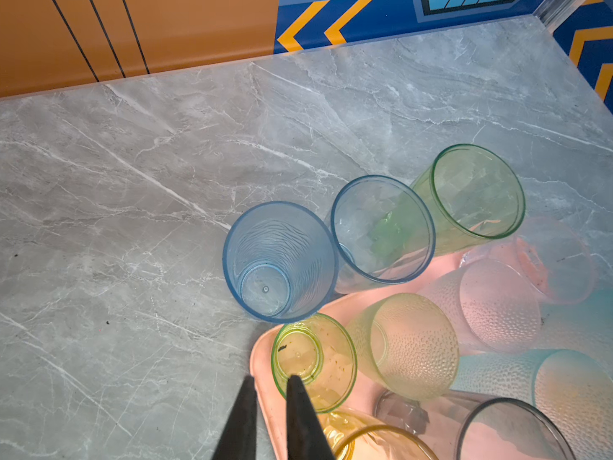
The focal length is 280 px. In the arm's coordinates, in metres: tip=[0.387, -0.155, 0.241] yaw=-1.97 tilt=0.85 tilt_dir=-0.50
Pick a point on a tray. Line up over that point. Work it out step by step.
Tray: pixel (348, 305)
Going straight down, the gripper lands at: (249, 363)
Gap right in the image ≈ 0.113 m
Gap up in the image ≈ 0.057 m
Image right, in the arm's axes = (cos(yaw), sin(yaw)) = (cos(-1.97), sin(-1.97)) = (-0.389, -0.921)
Image up, in the arm's axes = (-sin(yaw), cos(yaw)) = (0.921, -0.389)
Move = gap right × image right + gap up × image up = 0.113 × (-0.389, -0.921) + 0.057 × (0.921, -0.389) = (0.009, -0.126) m
Goal = tip + move = (0.387, -0.155) + (0.009, -0.126) = (0.396, -0.281) m
Length of the move = √(0.009² + (-0.126)²) = 0.126 m
Lined up before moving (within 0.02 m)? 0.126 ≥ 0.02, so no
